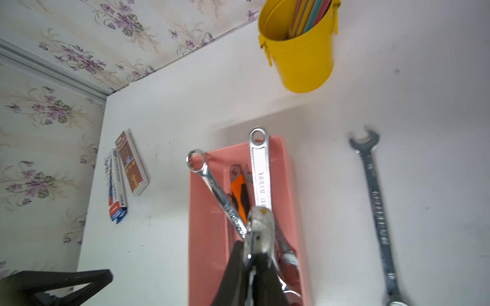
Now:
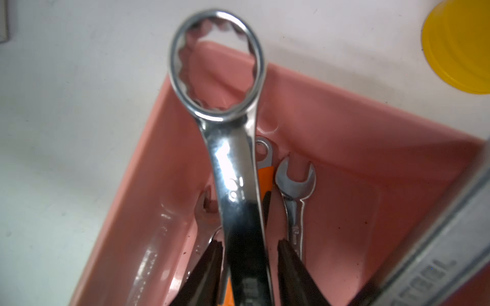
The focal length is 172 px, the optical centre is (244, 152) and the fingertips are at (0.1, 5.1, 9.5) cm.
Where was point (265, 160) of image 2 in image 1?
[237, 173]
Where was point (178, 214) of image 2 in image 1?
[218, 210]
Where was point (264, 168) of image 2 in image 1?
[236, 177]
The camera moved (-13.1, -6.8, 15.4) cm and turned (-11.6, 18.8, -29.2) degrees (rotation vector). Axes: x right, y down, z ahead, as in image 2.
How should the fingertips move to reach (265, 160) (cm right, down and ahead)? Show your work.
Match in image 1: (237, 173)
Lens distortion: small
Corrected for the turn = (237, 173) rotated by (11.6, -18.8, 29.2) degrees = (179, 118)
Parallax in x = 179 - 265 = -86 px
Pixels from centre = 179 - 244 = -65 px
Depth = (focal length * move right - pixels from centre * move ahead) / parallax = (172 * (-13.1) - (-65) * 15.4) / (-86) = (-2253.2 - (-1001)) / (-86) = -1252.2 / (-86) = 14.6 cm
Right of the camera = (x - centre x) * depth / focal length = (265 - 244) * 14.6 / 172 = 1.8 cm
Down from the camera = (y - centre y) * depth / focal length = (160 - 152) * 14.6 / 172 = 0.7 cm
From the fingertips = (right, down, depth) - fingertips = (1.8, 0.7, 14.6) - (0.1, 5.1, 9.5) = (1.7, -4.4, 5.1) cm
If I closed now, would that point be between the fingertips? no
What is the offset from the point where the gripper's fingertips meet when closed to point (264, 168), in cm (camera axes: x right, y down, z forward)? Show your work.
Match in image 1: (236, 177)
Lens distortion: small
Corrected for the turn = (236, 177) rotated by (11.6, -18.8, 29.2) degrees = (176, 121)
Parallax in x = 176 - 264 = -88 px
Pixels from centre = 176 - 244 = -68 px
Depth = (focal length * move right - pixels from centre * move ahead) / parallax = (172 * (-13.1) - (-68) * 15.4) / (-88) = (-2253.2 - (-1047.2)) / (-88) = -1206 / (-88) = 13.7 cm
Right of the camera = (x - centre x) * depth / focal length = (264 - 244) * 13.7 / 172 = 1.6 cm
Down from the camera = (y - centre y) * depth / focal length = (168 - 152) * 13.7 / 172 = 1.3 cm
From the fingertips = (right, down, depth) - fingertips = (1.6, 1.3, 13.7) - (0.1, 5.1, 9.5) = (1.5, -3.8, 4.2) cm
If I closed now, would that point be between the fingertips? no
